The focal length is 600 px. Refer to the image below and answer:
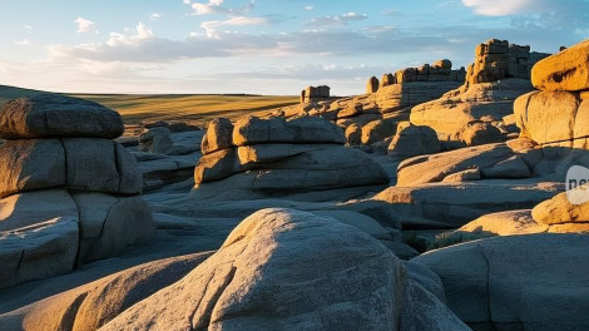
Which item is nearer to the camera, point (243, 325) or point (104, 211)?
point (243, 325)

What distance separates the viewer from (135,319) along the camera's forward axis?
4682 mm

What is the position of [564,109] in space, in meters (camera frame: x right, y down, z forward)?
(8.98, -1.86, 19.43)

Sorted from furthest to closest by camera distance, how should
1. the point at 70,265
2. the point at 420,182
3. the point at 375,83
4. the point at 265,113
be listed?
the point at 265,113
the point at 375,83
the point at 420,182
the point at 70,265

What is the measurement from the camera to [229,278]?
463cm

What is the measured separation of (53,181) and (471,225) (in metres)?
9.97

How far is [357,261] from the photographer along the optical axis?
4.70 m

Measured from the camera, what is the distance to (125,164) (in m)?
15.4

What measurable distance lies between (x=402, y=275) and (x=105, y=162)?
37.4ft

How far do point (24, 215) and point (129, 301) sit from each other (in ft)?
25.8

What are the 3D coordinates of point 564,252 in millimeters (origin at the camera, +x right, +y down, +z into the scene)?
(4245, 1368, 9120)

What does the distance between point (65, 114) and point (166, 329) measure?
11.6m

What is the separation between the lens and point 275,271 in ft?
14.6

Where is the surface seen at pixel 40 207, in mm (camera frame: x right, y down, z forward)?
(-5719, 962, 14112)

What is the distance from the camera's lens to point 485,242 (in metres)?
10.0

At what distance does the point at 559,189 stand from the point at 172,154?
93.4 feet

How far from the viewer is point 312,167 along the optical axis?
82.0 ft

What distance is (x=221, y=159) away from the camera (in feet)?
84.3

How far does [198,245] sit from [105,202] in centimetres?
258

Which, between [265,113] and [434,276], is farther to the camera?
[265,113]

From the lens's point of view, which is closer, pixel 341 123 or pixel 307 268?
pixel 307 268

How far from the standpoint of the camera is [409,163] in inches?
930

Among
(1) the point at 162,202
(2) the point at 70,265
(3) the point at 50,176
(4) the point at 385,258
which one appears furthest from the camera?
(1) the point at 162,202
